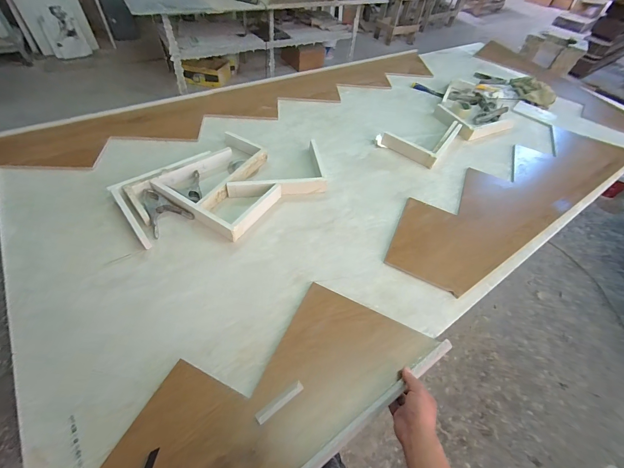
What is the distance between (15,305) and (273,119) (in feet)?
3.058

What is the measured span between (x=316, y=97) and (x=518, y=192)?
901mm

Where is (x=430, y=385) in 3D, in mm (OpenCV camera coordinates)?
(585, 745, 1400)

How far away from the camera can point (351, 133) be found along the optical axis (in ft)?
3.748

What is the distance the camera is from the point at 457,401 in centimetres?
140.3

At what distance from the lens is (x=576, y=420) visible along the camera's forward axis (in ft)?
4.670

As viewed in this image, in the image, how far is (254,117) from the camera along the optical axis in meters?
1.121

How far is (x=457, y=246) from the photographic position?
2.765ft

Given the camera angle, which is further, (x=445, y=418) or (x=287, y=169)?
(x=445, y=418)

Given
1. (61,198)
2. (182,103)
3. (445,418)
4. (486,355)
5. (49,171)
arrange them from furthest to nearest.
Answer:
(486,355) > (445,418) > (182,103) > (49,171) > (61,198)

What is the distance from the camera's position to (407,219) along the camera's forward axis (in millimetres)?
862

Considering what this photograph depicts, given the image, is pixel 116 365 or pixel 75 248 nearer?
pixel 116 365

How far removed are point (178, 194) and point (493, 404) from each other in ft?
5.679

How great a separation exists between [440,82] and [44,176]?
5.603 feet

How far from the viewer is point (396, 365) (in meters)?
0.602

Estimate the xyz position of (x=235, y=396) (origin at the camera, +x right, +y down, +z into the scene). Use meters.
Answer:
(-0.147, 0.311, 0.543)

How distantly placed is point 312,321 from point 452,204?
2.086ft

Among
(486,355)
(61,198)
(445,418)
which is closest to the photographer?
(61,198)

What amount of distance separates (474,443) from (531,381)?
20.97 inches

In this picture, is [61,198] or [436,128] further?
[436,128]

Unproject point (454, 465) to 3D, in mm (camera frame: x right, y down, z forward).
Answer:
(621, 1004, 1235)

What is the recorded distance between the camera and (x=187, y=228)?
772mm

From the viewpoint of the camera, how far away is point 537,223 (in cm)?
93.8
